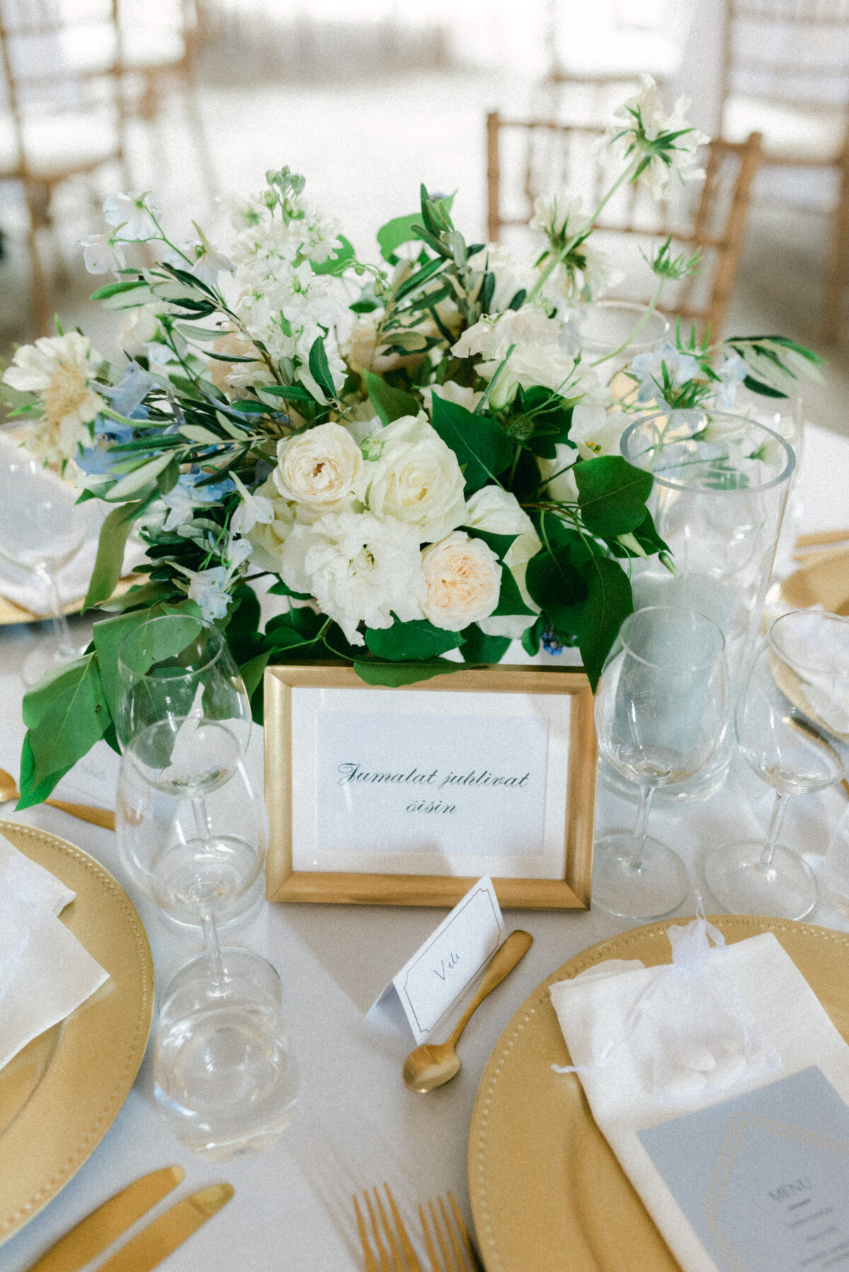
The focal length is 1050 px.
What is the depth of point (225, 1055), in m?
0.752
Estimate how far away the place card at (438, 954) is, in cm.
78.4
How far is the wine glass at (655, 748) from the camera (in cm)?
81.2
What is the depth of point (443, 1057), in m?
0.739
